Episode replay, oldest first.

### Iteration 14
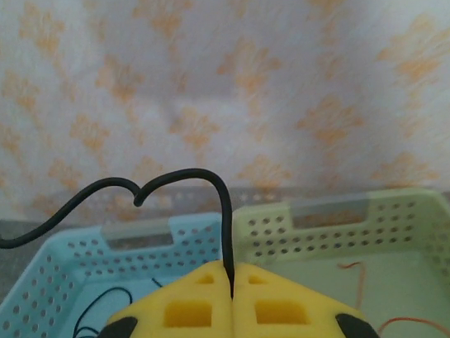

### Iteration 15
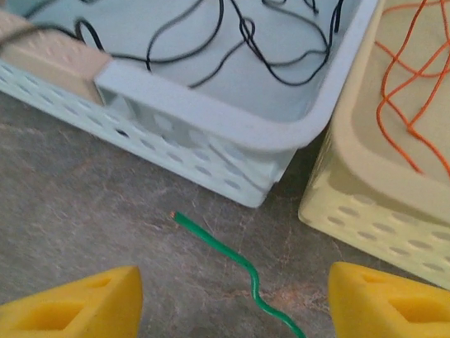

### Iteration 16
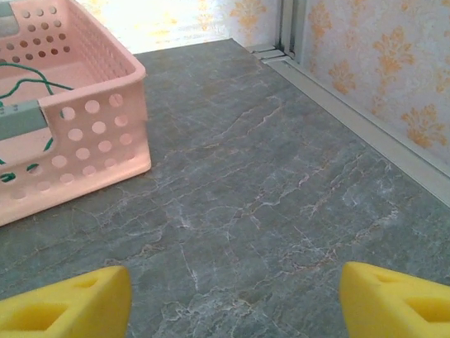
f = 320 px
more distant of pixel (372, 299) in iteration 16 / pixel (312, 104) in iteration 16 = Pixel (312, 104) in iteration 16.
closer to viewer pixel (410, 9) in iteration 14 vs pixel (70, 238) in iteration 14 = Pixel (410, 9) in iteration 14.
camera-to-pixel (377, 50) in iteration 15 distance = 216 mm.
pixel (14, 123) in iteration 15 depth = 182 mm.
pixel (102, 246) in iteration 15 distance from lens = 155 mm.
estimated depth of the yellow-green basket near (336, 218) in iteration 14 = 335 mm.
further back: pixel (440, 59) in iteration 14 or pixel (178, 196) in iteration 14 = Pixel (178, 196) in iteration 14.
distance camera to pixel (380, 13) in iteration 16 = 348 mm.
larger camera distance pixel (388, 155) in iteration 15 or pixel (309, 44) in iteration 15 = Pixel (309, 44) in iteration 15.
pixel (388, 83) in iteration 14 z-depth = 270 mm.
